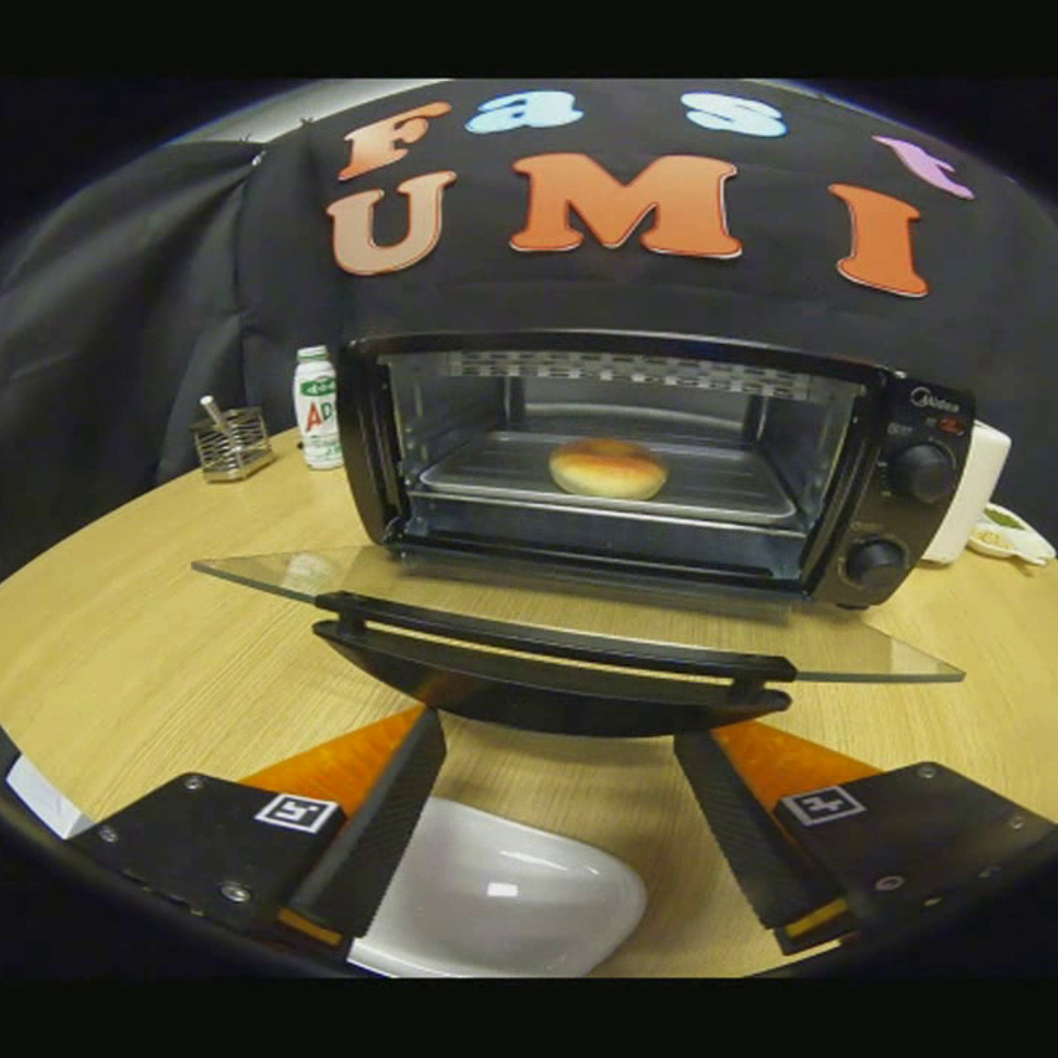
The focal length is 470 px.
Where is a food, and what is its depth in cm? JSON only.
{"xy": [606, 468], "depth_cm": 30.7}
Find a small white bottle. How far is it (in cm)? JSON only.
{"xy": [312, 357], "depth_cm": 51.9}
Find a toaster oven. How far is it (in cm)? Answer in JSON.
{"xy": [808, 443], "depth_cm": 27.5}
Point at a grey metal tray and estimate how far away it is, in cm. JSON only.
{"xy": [723, 487], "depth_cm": 31.9}
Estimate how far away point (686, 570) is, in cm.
29.5
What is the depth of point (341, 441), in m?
0.306
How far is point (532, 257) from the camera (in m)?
0.673
